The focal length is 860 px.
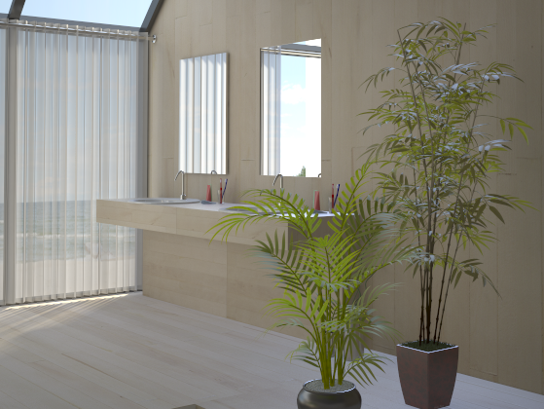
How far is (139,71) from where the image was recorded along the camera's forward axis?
6.95 meters

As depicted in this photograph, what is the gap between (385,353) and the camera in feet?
16.2

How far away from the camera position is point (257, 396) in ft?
13.4

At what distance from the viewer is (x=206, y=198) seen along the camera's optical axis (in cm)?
612

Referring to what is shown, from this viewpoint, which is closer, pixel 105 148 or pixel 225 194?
pixel 225 194

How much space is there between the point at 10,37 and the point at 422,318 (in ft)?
13.0

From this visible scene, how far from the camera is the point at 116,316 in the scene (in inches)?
241

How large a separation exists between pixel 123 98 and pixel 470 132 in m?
3.79

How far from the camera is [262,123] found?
5.83 meters

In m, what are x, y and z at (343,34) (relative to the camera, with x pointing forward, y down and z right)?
(5.12, -1.02, 0.43)

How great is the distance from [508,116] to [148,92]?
3688mm

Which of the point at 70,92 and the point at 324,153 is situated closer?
the point at 324,153

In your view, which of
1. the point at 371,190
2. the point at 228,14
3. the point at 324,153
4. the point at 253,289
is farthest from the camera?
the point at 228,14

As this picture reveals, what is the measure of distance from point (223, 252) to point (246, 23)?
5.23 ft

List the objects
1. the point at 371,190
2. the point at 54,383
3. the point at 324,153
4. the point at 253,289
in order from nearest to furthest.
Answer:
1. the point at 54,383
2. the point at 371,190
3. the point at 324,153
4. the point at 253,289

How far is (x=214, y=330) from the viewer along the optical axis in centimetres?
560

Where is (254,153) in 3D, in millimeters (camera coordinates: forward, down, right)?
(5906, -351, -119)

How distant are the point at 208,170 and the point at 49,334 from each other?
5.31 feet

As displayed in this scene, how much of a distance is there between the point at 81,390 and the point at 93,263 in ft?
8.74

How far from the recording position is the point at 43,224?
6.51m

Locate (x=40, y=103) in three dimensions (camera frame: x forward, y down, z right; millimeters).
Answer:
(6467, -753, -1721)

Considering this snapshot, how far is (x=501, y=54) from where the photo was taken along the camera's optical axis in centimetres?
418
